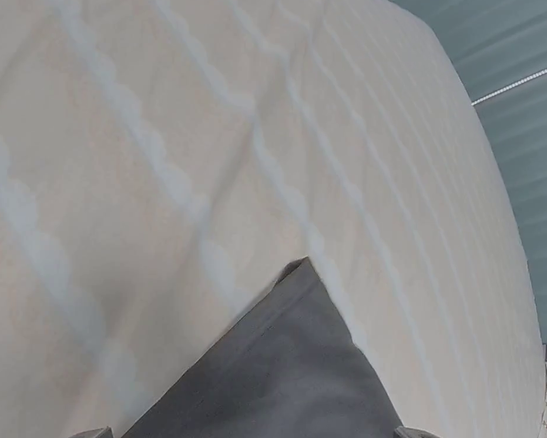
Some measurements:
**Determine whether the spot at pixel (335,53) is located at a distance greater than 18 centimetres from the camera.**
yes

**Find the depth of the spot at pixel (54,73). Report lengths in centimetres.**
14.1 centimetres

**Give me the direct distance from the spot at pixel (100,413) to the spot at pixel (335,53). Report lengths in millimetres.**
405 millimetres

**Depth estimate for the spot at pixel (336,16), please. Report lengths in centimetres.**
40.7 centimetres

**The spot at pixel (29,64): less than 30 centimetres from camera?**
yes

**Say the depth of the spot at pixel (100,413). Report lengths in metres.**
0.101 metres

